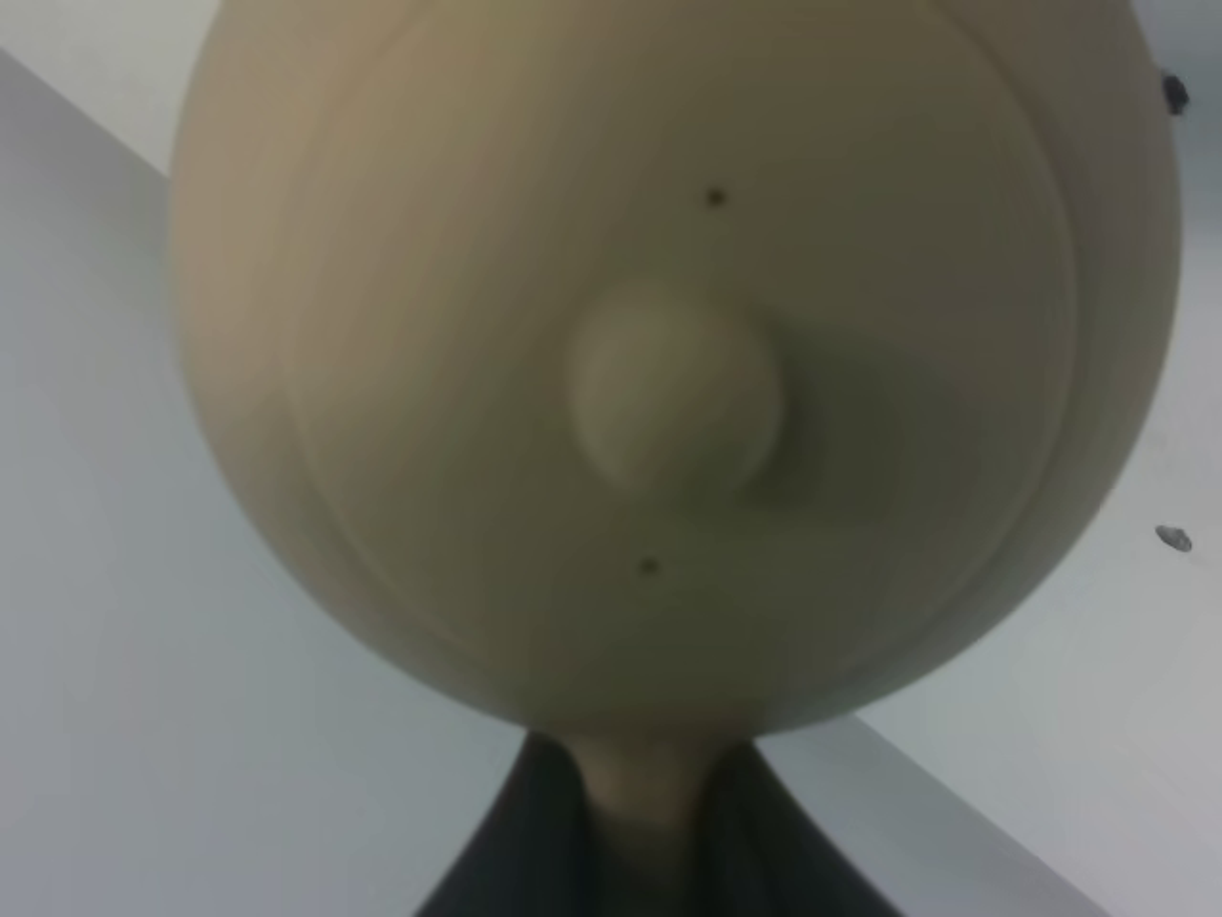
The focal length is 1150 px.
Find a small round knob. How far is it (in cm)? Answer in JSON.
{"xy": [676, 381], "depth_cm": 8.4}
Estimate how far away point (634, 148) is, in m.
0.08
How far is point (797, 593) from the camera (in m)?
0.10
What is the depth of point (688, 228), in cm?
8.2
